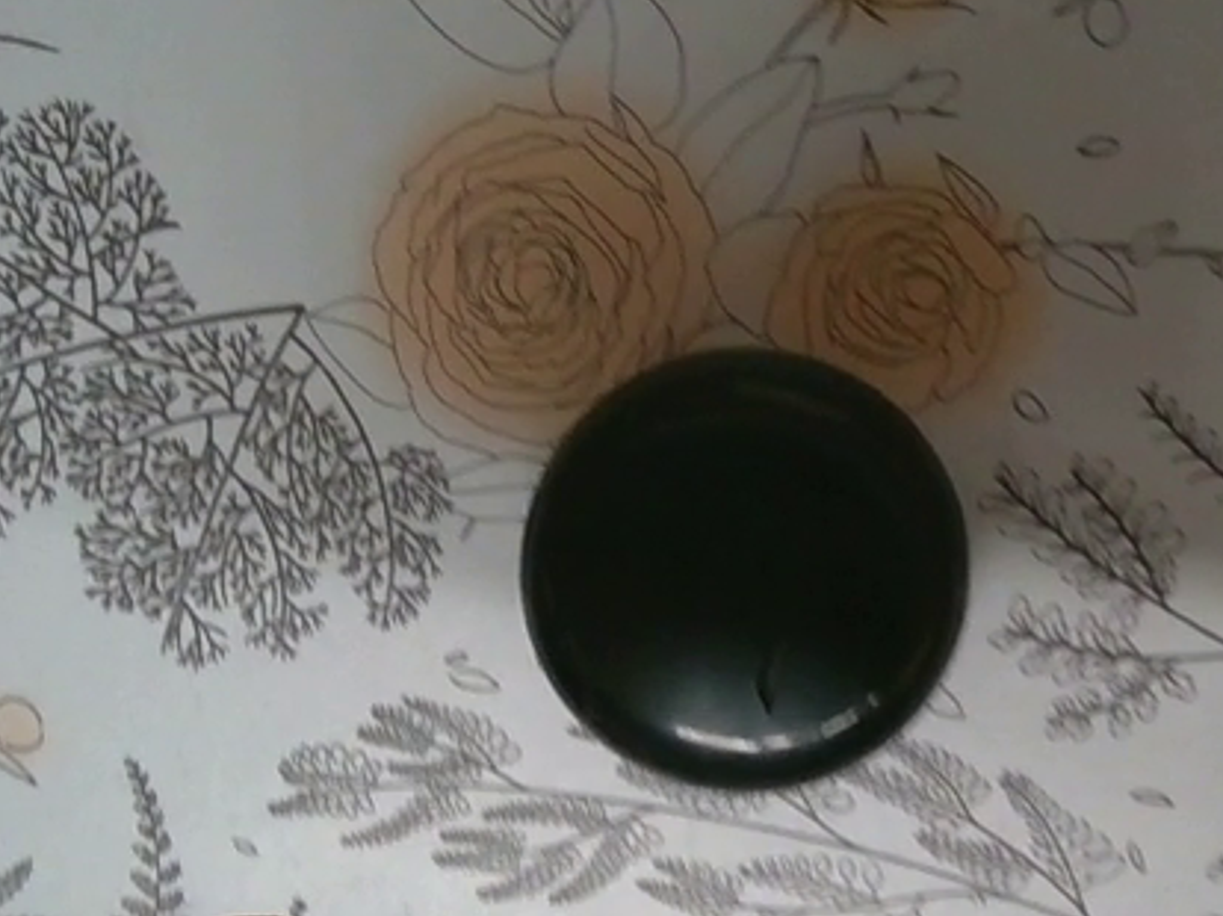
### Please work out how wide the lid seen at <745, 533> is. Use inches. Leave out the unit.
1.9

